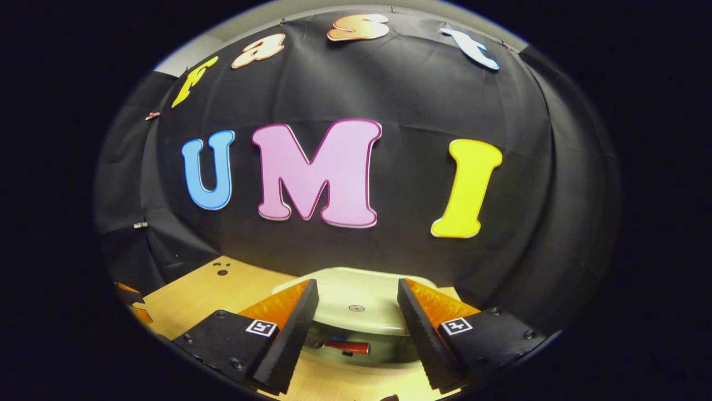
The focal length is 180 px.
the spot at pixel (350, 131) distance from viewpoint (centimeters): 39.0
true distance the spot at pixel (350, 131) to the spot at pixel (255, 136) (centimeters): 28.2
the spot at pixel (241, 302) distance to camera (centimeters): 43.1
the spot at pixel (213, 154) depth (from camera) (centimeters): 41.4
measured depth of the spot at pixel (255, 136) (centimeters): 41.8
the spot at pixel (405, 311) depth estimate (centimeters): 10.7
distance camera to the spot at pixel (364, 83) (centimeters): 35.1
the spot at pixel (448, 109) z distance from camera (centimeters): 33.6
